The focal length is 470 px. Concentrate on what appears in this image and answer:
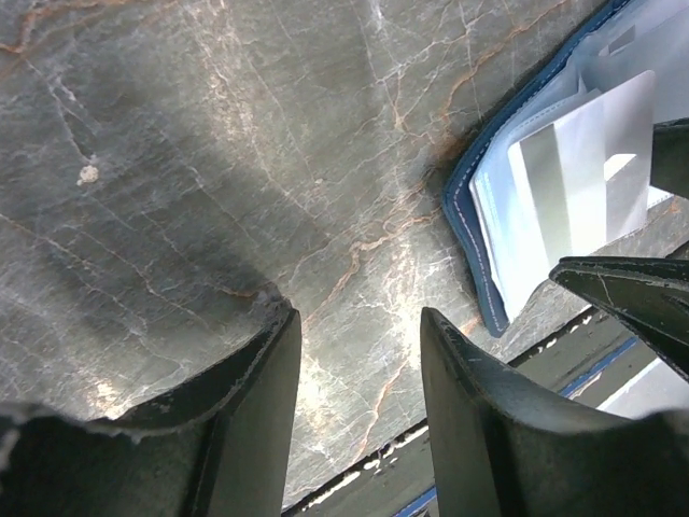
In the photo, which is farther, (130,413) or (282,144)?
(282,144)

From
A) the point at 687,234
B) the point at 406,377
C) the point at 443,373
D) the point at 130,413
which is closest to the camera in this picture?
the point at 130,413

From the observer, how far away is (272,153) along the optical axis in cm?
12.4

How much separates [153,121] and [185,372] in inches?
2.89

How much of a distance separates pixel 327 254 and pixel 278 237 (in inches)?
0.76

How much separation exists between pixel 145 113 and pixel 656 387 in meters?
0.48

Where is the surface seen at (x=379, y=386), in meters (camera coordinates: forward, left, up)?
(0.195, -0.015, -0.054)

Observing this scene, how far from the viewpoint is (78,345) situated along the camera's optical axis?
0.12 metres

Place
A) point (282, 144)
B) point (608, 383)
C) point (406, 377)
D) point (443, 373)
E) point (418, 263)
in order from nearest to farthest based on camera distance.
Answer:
point (443, 373)
point (282, 144)
point (418, 263)
point (406, 377)
point (608, 383)

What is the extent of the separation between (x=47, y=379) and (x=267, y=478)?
6.5 centimetres

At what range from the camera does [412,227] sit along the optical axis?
164mm

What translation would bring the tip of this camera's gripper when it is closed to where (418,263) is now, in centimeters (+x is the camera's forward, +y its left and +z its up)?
(2.4, -2.3, 1.7)

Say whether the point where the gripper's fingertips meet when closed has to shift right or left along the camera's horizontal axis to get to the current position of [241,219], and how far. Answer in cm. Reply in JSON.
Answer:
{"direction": "left", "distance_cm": 3.3}

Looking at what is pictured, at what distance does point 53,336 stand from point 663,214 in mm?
313

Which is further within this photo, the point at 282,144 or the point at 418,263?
the point at 418,263

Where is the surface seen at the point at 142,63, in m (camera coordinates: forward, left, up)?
(0.100, 0.043, 0.041)

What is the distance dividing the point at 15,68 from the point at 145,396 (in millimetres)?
89

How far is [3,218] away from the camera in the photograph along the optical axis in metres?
0.10

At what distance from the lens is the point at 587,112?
6.23 inches

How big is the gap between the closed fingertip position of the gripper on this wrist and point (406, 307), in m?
0.04

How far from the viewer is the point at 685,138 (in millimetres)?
166

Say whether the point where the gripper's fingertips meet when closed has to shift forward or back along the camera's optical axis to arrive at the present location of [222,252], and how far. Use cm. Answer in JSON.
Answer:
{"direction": "back", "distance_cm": 2.0}

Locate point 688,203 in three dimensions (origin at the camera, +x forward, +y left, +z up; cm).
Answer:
(28.6, -22.0, 3.6)

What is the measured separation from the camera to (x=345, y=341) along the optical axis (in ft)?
0.56

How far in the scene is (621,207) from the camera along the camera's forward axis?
19.2 centimetres

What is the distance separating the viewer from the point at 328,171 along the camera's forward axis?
0.14 m
